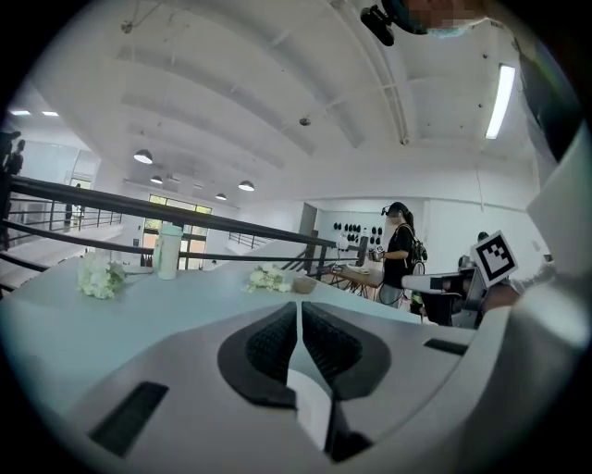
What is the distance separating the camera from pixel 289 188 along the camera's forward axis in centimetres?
455.8

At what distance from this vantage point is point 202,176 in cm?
492.7

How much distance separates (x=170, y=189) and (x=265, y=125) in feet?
15.067

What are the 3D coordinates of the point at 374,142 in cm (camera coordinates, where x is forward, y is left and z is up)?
(280.6, -192.9, 233.8)

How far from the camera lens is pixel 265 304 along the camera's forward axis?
0.419 metres

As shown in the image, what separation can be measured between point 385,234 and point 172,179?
7984 mm

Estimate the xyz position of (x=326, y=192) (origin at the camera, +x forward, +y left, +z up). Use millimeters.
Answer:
(3605, -823, 1188)

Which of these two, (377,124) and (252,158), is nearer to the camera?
(377,124)

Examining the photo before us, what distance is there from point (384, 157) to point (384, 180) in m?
0.590

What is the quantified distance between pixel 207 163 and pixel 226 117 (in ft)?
7.947

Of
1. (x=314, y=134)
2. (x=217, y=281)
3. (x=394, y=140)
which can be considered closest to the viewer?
(x=217, y=281)

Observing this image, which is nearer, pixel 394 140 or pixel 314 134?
pixel 394 140

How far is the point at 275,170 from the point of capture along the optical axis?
497.9 cm

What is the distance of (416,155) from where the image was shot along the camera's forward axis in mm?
2187

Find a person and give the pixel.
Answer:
[400,255]

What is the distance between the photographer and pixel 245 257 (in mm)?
895

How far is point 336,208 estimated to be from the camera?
509.9 centimetres

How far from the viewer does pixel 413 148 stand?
2232 mm
